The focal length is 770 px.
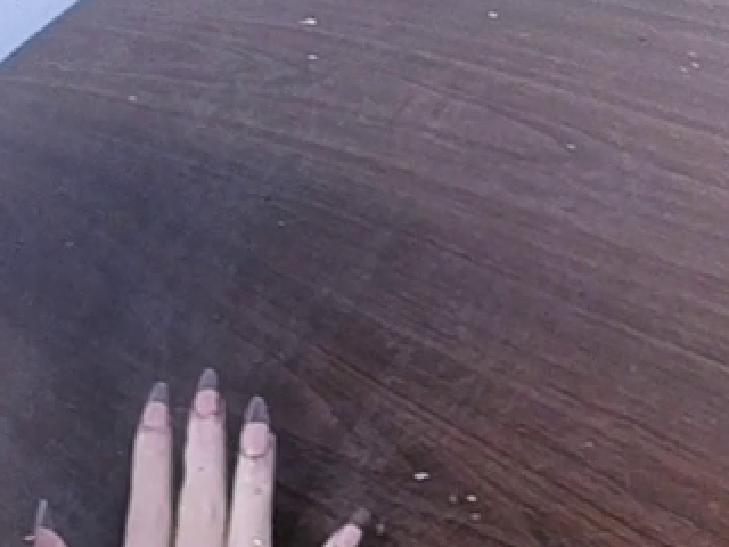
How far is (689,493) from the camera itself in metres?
0.244

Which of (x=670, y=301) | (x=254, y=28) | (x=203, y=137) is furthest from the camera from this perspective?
(x=254, y=28)

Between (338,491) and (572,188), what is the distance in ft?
0.595

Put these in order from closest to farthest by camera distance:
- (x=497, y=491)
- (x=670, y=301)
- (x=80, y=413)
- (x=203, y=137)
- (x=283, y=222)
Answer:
(x=497, y=491) → (x=670, y=301) → (x=80, y=413) → (x=283, y=222) → (x=203, y=137)

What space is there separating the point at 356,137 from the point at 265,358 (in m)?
0.152

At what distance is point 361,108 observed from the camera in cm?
45.5

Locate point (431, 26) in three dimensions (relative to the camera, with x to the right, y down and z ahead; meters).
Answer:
(0.042, -0.166, 0.502)

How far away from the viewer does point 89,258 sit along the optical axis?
0.436 m

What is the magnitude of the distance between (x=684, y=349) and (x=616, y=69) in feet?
0.655

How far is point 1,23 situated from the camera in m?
0.743

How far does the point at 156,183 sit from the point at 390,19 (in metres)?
0.197

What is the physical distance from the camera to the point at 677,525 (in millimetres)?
238

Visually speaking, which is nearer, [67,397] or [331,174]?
[67,397]

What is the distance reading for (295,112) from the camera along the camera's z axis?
0.472m

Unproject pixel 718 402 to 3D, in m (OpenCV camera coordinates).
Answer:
(0.131, 0.046, 0.264)

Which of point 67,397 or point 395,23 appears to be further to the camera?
point 395,23

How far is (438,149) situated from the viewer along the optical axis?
1.338 feet

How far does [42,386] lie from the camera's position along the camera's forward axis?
376 mm

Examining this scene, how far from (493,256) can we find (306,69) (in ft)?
0.745

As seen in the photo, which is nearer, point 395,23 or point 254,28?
point 395,23

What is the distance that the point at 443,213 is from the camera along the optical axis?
1.222 feet

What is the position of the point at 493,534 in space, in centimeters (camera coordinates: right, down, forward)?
(4.4, 9.1, 25.7)

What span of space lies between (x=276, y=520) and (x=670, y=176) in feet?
0.781
